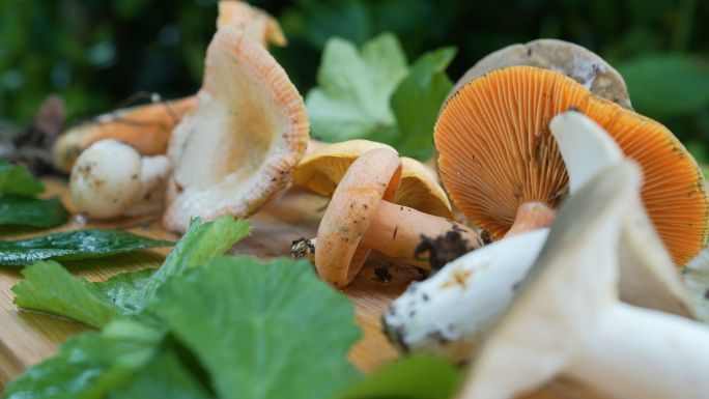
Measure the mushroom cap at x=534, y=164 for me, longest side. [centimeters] 7.5 cm
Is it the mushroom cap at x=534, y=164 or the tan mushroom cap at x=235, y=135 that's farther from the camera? the tan mushroom cap
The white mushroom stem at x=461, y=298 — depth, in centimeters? 16.5 cm
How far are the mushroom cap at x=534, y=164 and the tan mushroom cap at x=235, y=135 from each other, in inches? 4.5 in
